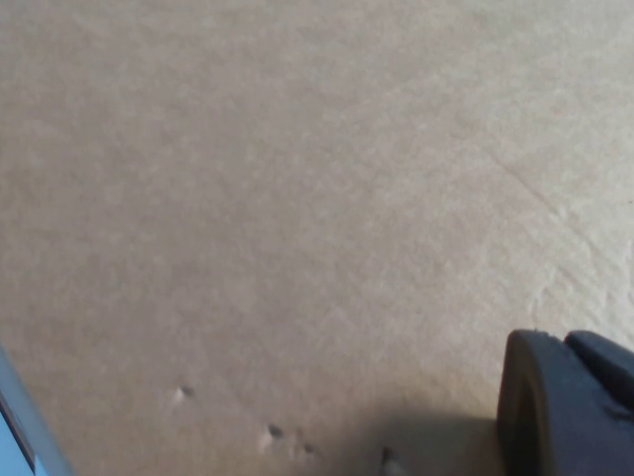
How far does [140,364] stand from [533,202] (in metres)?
0.10

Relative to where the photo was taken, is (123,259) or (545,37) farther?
(545,37)

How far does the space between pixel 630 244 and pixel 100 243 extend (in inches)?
4.97

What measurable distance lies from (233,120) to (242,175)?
0.062 ft

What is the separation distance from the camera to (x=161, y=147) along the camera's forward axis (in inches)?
6.14

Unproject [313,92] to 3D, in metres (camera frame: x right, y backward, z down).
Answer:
(-0.001, -0.176, -0.039)

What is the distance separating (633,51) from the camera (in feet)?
0.70

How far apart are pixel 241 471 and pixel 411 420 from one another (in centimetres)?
3.4

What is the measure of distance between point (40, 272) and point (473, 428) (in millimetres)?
91

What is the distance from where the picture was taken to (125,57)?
0.568ft

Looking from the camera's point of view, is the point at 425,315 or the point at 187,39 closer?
the point at 425,315

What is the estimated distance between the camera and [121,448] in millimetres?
112

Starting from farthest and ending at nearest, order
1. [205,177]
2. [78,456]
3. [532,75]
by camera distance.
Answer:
[532,75]
[205,177]
[78,456]

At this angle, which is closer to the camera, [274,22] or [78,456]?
[78,456]

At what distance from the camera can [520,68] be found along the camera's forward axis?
0.645 ft

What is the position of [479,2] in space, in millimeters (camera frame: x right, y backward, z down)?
(53, -214, -77)

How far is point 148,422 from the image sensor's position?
11.6 cm

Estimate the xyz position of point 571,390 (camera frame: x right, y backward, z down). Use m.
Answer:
(0.036, -0.092, 0.021)

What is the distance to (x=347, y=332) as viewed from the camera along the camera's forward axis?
0.437 ft

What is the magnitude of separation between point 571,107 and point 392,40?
0.183 ft

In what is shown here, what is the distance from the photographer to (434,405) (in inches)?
4.99

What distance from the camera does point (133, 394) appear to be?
0.388ft

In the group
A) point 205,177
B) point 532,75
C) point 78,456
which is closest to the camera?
point 78,456
